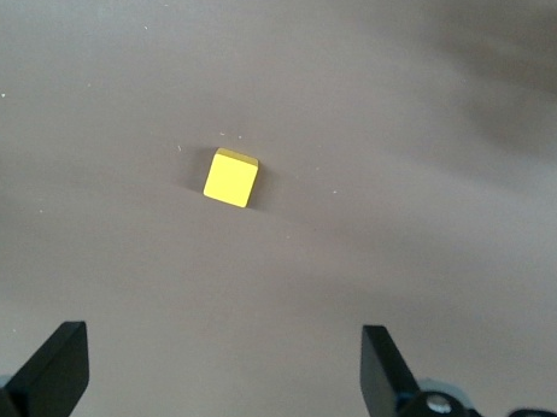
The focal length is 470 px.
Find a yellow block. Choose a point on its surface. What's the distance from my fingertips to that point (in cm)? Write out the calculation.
Where the fingertips would meet: pixel (229, 336), depth ≈ 16.4 cm
Yellow block: pixel (234, 170), depth ≈ 51.2 cm
Ahead = object depth - fingertip depth = 51.2 - 16.4 = 34.8 cm
Right of the fingertips ≈ -1.7 cm
Down from the fingertips ≈ -5.6 cm
Total distance = √(ahead² + right² + down²) = √(34.8² + (-1.7)² + (-5.6)²) = 35.3 cm
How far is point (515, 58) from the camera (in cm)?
53.0
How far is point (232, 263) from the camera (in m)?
0.584
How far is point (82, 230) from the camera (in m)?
0.583
